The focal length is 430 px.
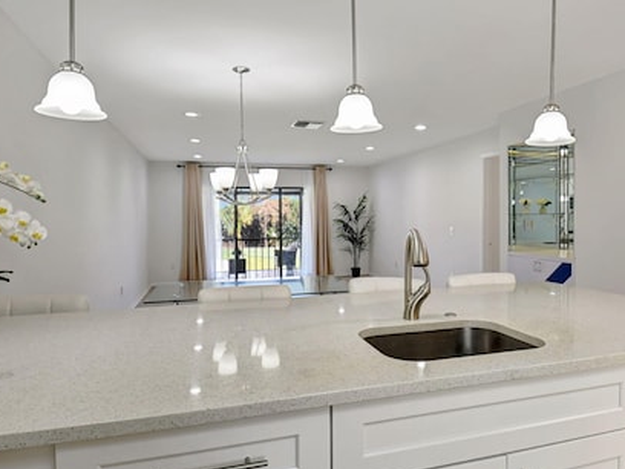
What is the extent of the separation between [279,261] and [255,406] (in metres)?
8.37

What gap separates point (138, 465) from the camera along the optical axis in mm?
891

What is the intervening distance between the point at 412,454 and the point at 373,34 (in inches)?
94.6

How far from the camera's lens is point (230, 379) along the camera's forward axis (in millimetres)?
1043

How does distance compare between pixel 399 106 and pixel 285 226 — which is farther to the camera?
pixel 285 226

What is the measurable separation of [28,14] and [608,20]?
10.9 feet

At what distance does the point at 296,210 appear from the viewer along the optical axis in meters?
9.30

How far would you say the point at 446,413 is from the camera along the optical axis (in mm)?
1050

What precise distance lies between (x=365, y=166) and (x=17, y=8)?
7.49 meters

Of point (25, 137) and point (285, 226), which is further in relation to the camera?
point (285, 226)

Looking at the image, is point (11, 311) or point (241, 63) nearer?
point (11, 311)

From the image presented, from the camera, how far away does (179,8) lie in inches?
93.6

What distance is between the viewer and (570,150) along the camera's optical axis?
12.0ft

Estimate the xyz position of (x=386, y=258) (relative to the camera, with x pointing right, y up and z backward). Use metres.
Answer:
(1.50, -0.47, -8.39)

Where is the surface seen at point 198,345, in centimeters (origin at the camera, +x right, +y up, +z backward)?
(-34, -33, -132)

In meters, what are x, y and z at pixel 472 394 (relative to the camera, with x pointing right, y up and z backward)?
(0.41, -0.41, -1.06)

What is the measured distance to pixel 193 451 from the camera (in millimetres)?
910

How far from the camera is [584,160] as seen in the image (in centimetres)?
350

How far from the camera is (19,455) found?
2.85 feet

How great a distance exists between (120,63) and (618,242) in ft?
13.3

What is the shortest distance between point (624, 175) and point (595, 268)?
80 centimetres

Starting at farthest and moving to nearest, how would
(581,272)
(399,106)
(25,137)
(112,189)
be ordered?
(112,189), (399,106), (581,272), (25,137)

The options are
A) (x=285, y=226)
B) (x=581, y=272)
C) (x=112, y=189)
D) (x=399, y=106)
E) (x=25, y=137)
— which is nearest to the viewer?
(x=25, y=137)
